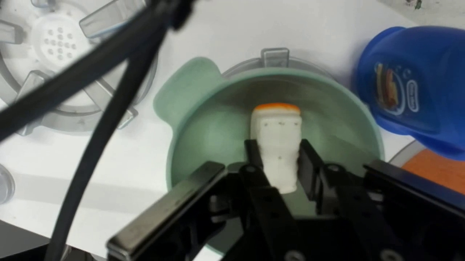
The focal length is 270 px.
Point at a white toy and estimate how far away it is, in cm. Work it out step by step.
Location: (278, 134)
Edges: (258, 148), (299, 149)
Apparent size = sqrt((299 - 258)**2 + (149 - 148)**2) = 41 px
Physical size ~ 2.5 cm
Distance from the camera = focal length * physical size / apparent size = 270 * 2.5 / 41 = 16.5 cm
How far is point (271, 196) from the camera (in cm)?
9.7
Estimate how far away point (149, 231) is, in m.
0.087
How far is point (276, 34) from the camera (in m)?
0.196
